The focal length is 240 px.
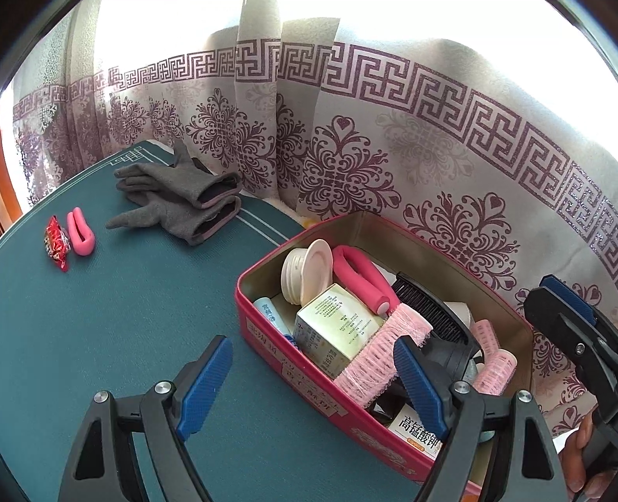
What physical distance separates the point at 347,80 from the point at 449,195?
13.1 centimetres

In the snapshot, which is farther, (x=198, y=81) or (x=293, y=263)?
(x=198, y=81)

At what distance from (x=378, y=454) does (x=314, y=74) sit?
0.345m

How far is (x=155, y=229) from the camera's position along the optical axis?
0.859ft

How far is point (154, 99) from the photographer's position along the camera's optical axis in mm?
377

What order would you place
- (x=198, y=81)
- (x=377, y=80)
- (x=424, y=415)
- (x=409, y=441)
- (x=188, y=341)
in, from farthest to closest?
1. (x=198, y=81)
2. (x=188, y=341)
3. (x=377, y=80)
4. (x=409, y=441)
5. (x=424, y=415)

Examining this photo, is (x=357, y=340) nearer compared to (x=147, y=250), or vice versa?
(x=357, y=340)

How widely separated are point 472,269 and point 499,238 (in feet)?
0.165

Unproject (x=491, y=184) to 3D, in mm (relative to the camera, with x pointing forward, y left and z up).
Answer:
(146, -144, 57)

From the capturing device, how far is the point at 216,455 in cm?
11.7

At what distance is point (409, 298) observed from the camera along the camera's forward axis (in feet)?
0.629

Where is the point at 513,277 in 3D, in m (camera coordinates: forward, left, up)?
(0.179, -0.209, -0.021)

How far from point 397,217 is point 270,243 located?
5.71 inches

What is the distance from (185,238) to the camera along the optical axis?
0.235m

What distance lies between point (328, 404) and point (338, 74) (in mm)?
247

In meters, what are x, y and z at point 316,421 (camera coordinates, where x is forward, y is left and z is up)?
(0.149, -0.005, -0.129)

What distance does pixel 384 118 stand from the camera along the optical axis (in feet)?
0.602

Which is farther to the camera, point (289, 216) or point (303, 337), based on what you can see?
point (289, 216)

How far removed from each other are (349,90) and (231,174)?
180mm

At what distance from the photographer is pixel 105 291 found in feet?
0.619

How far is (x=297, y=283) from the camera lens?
18.2 cm

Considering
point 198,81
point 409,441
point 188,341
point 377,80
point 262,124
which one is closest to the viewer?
point 409,441

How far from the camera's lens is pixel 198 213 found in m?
0.254
